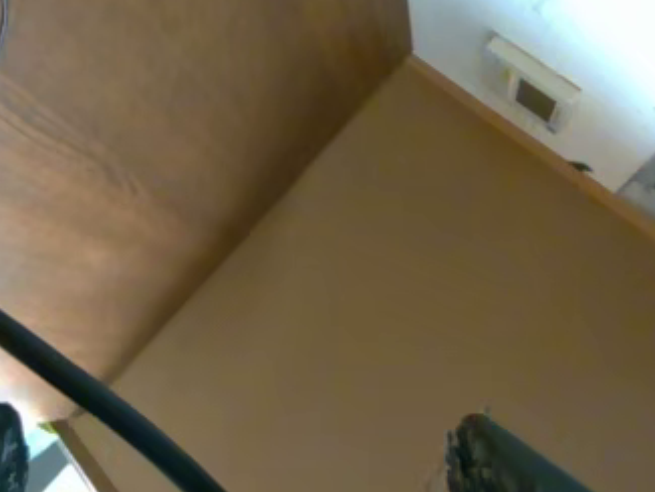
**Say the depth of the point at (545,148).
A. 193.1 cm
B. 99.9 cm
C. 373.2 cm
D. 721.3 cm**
B

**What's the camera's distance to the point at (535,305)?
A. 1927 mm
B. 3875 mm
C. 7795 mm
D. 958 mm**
D

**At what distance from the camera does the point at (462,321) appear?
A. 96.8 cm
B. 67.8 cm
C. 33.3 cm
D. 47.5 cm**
A

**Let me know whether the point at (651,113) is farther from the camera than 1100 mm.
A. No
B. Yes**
A

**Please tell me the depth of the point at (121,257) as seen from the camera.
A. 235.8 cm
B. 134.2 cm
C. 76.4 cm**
C

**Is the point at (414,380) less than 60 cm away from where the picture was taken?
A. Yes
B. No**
B

